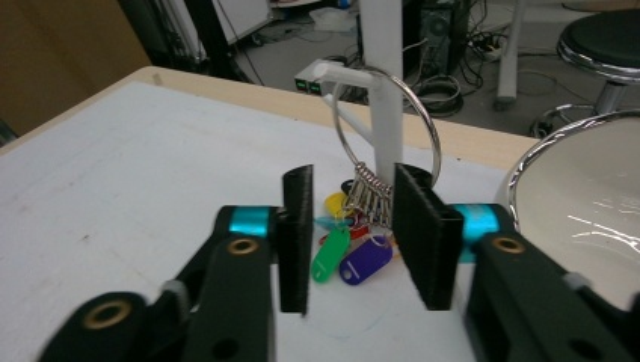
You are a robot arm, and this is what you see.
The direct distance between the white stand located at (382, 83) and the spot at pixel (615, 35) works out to eighty-one centimetres.
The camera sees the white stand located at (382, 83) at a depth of eighteen centimetres.
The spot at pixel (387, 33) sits sixteen centimetres from the camera.
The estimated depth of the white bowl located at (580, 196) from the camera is nineteen centimetres.
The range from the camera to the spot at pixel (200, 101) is fifty centimetres.
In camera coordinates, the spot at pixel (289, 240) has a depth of seven centimetres.
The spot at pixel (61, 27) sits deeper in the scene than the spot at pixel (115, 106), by ninety-three centimetres.
